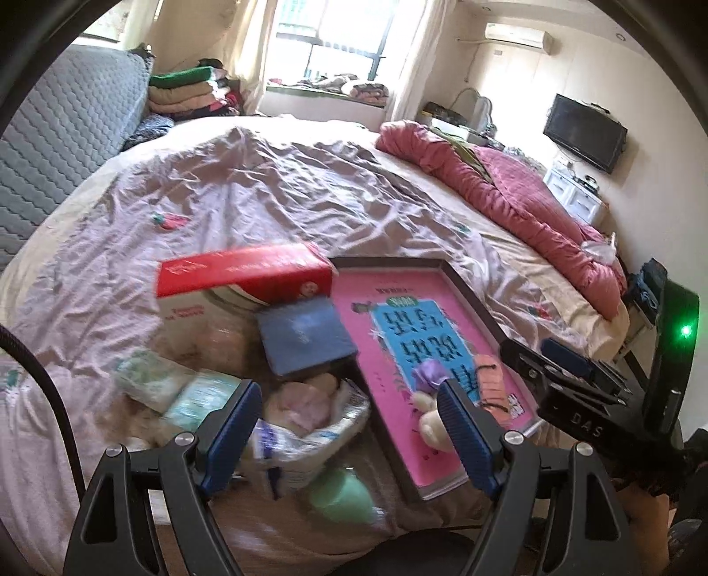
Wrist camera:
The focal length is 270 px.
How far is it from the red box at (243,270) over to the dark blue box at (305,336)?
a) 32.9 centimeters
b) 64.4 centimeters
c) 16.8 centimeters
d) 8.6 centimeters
d) 8.6 centimeters
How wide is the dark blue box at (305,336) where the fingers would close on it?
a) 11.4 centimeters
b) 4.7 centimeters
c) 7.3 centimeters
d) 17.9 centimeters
c) 7.3 centimeters
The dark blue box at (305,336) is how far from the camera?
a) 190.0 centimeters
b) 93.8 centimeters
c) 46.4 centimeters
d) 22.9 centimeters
d) 22.9 centimeters
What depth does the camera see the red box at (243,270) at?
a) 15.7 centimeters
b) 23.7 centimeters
b) 23.7 centimeters
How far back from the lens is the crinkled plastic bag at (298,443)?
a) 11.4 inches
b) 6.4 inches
b) 6.4 inches
